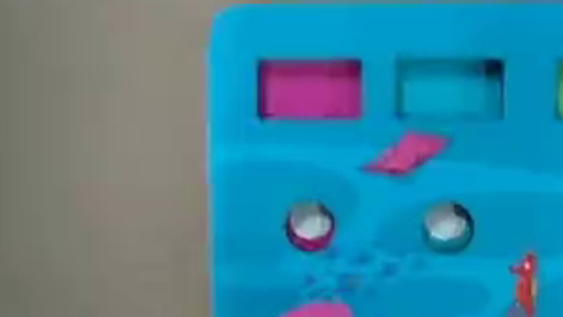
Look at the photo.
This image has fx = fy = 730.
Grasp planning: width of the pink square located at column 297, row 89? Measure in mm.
roughly 14 millimetres
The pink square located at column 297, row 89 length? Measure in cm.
roughly 2.4 centimetres
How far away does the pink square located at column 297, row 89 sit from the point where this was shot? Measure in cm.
roughly 17.5 centimetres
